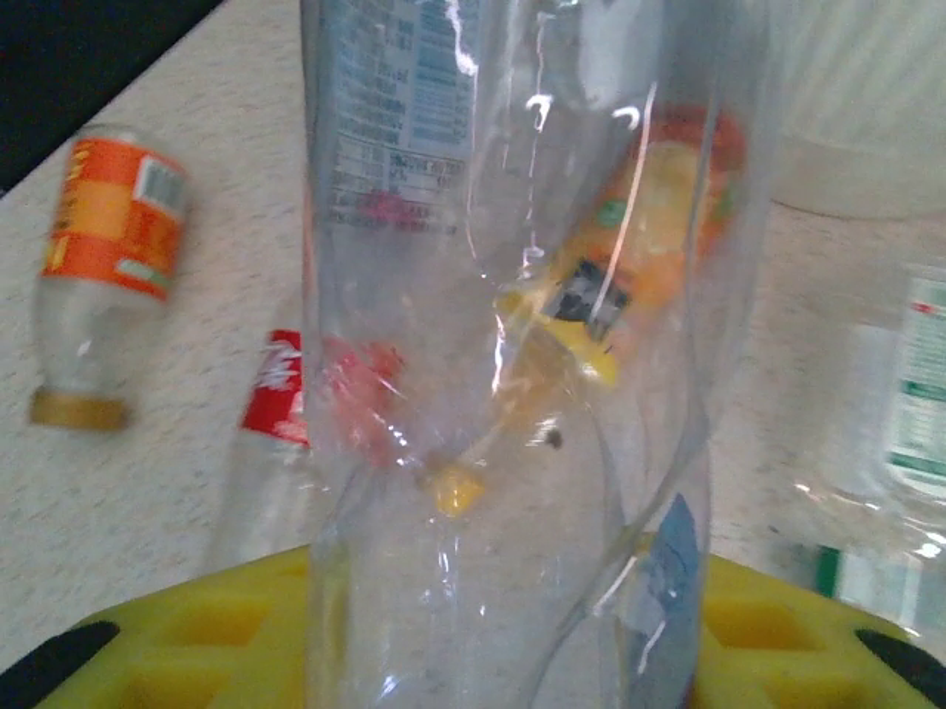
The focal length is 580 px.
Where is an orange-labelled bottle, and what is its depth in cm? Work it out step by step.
Location: (107, 251)
Opposite edges: (70, 429), (142, 134)
Apparent size = √((142 − 70)² + (429 − 134)²) = 304 px
Actual size ≈ 15.7 cm
Distance from the camera = focal length × actual size ÷ apparent size = 580 × 15.7 ÷ 304 = 30.0 cm
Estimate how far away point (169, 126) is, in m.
0.371
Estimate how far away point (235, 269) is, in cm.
33.2
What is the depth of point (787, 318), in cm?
27.2
